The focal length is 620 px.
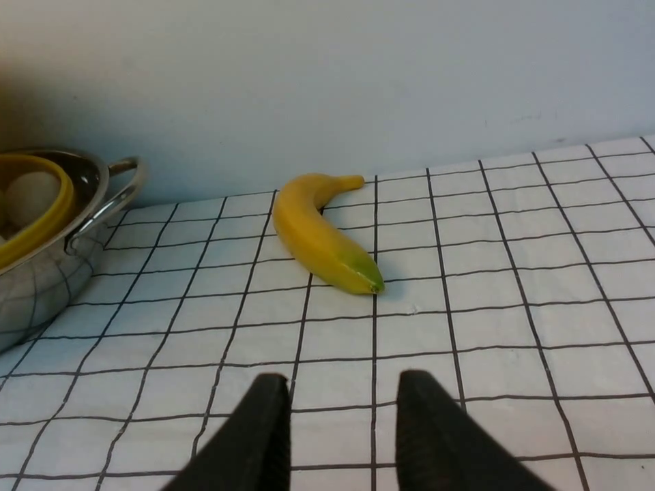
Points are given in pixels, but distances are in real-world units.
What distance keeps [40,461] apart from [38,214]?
0.664ft

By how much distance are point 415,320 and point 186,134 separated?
0.922 ft

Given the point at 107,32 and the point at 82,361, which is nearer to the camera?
the point at 82,361

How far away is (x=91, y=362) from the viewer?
0.404 meters

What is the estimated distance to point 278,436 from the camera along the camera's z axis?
4.14 inches

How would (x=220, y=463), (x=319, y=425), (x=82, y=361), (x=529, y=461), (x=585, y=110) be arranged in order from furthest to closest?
(x=585, y=110)
(x=82, y=361)
(x=319, y=425)
(x=529, y=461)
(x=220, y=463)

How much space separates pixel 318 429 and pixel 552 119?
1.165 ft

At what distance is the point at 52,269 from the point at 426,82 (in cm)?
32.4

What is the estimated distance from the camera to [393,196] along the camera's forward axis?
530 millimetres

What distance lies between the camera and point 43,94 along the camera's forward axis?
52.7 cm

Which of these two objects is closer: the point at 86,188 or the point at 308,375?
the point at 308,375

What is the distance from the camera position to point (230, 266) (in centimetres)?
47.8

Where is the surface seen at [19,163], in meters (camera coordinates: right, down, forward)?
(-0.254, -0.068, 0.511)

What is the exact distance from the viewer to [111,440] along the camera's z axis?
343 mm

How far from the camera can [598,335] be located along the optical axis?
34.9 cm

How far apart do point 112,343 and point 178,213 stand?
177mm

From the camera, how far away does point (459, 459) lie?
0.273 feet

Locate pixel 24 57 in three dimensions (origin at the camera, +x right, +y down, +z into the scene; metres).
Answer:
(-0.247, -0.153, 0.507)

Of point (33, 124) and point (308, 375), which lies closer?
point (308, 375)

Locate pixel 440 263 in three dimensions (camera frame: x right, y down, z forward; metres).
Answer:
(0.079, 0.013, 0.434)

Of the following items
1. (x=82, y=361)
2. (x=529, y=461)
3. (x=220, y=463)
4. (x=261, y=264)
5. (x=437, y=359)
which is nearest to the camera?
(x=220, y=463)

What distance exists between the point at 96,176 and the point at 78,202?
2.5cm

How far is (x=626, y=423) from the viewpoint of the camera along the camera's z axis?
0.975 ft
